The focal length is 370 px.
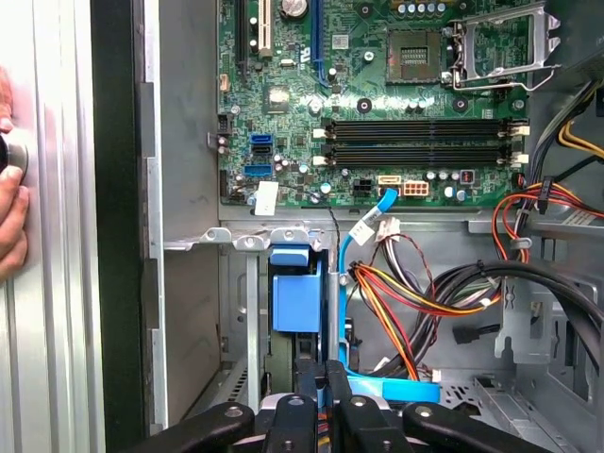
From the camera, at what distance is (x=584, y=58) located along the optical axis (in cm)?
23.5

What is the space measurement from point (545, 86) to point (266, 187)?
9.03 inches

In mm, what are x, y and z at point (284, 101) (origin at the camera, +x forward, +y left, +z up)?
(303, 14, 106)

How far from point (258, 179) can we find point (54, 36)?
235mm

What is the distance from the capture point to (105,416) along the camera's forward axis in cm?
16.4

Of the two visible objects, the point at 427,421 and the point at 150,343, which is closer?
the point at 427,421

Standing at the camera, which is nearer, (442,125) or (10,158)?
(442,125)

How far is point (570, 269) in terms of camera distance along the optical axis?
0.235 metres

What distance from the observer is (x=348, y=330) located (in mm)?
288

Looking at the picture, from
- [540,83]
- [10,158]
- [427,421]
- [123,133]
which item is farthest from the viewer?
[10,158]

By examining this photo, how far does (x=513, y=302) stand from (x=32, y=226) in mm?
418

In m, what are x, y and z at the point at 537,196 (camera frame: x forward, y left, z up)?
(0.259, -0.165, 0.024)

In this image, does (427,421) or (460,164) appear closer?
(427,421)

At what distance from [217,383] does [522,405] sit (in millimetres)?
233

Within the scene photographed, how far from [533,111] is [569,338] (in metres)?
0.185

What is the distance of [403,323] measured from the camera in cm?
31.0

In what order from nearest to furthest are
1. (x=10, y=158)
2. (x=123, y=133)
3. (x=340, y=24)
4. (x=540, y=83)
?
1. (x=123, y=133)
2. (x=540, y=83)
3. (x=340, y=24)
4. (x=10, y=158)

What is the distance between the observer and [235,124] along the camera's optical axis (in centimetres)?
30.8

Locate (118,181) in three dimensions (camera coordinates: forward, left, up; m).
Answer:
(0.158, 0.078, 0.021)

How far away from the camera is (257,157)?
30.7 centimetres

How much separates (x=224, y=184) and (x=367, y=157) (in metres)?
0.118

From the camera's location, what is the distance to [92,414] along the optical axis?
360 millimetres

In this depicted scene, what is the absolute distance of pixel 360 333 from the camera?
32.5cm
